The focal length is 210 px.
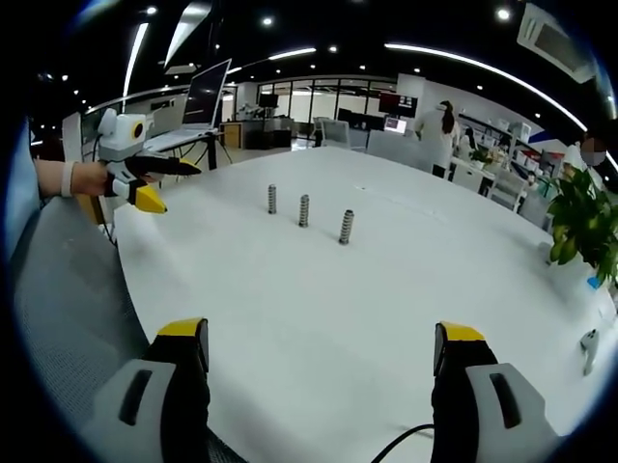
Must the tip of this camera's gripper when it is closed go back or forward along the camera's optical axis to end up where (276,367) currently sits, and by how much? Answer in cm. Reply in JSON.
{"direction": "forward", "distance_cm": 3.5}

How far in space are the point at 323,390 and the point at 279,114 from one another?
705.6 centimetres

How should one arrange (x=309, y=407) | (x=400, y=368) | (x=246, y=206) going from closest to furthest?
1. (x=309, y=407)
2. (x=400, y=368)
3. (x=246, y=206)

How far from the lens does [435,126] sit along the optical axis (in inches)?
71.79

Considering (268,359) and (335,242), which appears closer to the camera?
(268,359)

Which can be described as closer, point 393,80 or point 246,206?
point 246,206

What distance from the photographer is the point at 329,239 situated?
1.125 ft

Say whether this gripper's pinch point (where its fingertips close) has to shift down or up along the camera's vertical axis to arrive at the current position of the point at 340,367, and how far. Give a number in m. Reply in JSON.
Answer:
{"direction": "down", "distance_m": 0.063}

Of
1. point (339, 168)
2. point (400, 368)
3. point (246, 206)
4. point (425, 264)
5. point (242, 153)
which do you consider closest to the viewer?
point (400, 368)

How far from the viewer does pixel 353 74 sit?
467.8cm

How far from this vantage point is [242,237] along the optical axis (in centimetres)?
32.7

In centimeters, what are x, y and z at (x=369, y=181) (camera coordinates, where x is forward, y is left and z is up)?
(64.4, -17.3, 18.2)

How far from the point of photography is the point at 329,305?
23.1 centimetres

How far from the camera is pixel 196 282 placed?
0.765 ft

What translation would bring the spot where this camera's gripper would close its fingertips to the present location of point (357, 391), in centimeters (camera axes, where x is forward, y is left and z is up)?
(1.9, -3.3, -7.8)

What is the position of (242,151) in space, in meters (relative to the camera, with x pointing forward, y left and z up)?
(4.360, 1.756, 2.027)

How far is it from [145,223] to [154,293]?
0.23 metres

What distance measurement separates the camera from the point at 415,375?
15.4cm

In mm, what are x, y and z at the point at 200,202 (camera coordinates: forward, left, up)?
(426, 276, 83)

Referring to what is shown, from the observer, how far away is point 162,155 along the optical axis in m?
0.26

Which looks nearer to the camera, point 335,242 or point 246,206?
point 335,242

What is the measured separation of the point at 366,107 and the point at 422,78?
2007 mm

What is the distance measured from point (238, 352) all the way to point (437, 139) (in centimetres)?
256.1

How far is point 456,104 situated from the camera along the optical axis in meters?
3.60

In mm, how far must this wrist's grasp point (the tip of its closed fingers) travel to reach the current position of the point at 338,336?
84

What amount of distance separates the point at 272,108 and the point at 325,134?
315.3 centimetres

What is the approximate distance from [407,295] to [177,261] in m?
0.34
